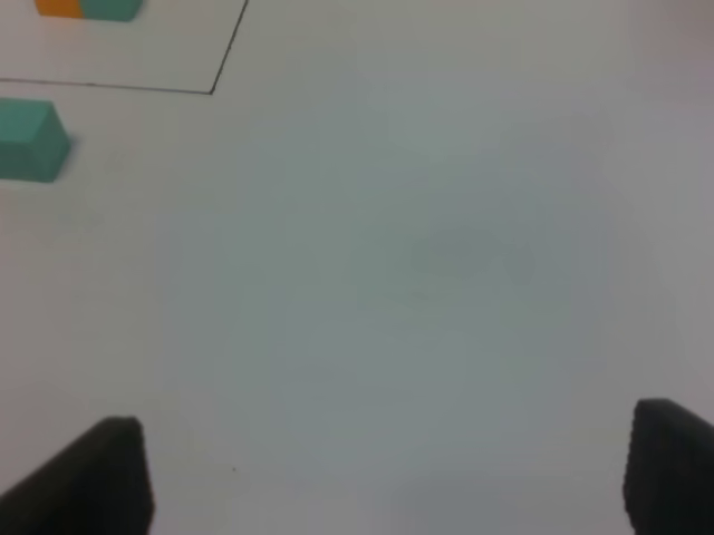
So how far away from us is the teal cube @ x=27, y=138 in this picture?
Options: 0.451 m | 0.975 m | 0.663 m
0.451 m
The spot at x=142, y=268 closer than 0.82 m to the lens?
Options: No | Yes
Yes
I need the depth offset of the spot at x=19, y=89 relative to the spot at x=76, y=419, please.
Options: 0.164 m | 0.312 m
0.164 m
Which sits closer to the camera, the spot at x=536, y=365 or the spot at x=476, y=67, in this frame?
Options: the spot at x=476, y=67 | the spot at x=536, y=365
the spot at x=536, y=365
